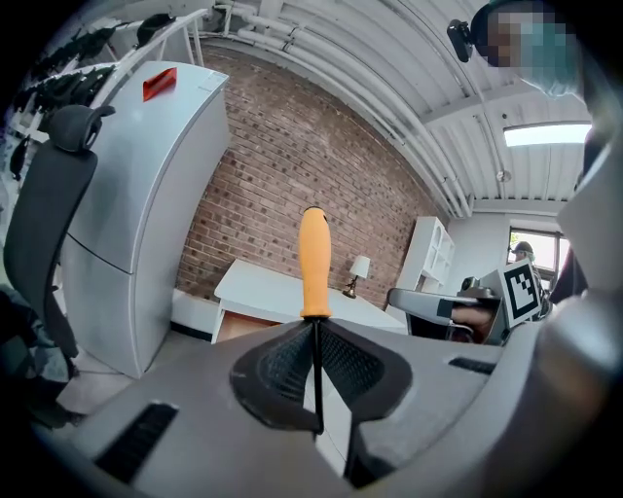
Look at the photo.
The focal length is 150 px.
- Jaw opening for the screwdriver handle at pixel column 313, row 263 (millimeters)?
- approximately 24 mm
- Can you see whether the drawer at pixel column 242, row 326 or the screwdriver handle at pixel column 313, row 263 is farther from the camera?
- the drawer
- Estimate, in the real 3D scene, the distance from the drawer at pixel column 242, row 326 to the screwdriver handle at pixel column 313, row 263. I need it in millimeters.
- approximately 757 mm
